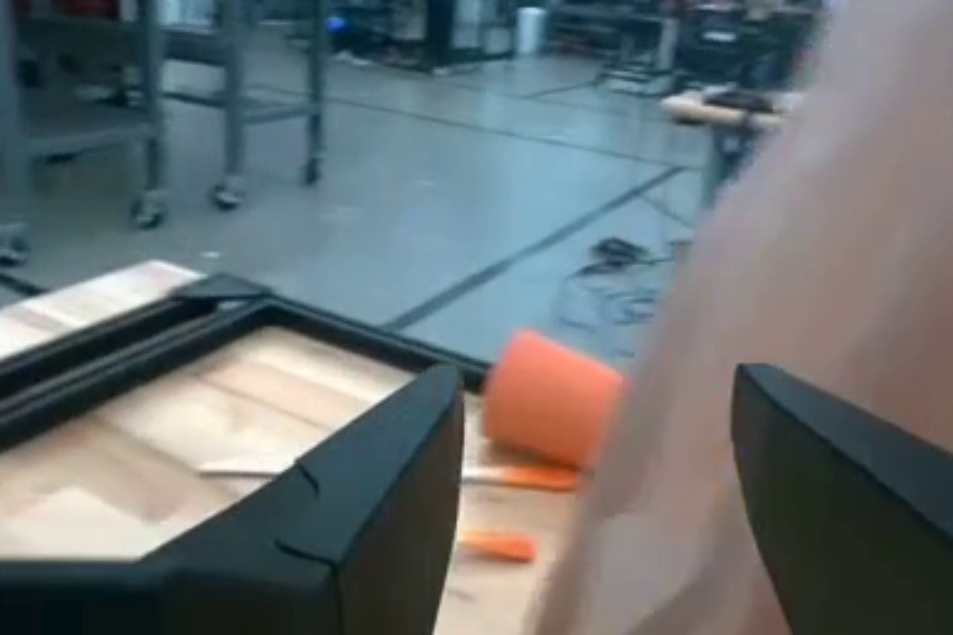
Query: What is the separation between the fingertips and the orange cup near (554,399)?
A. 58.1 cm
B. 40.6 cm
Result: B. 40.6 cm
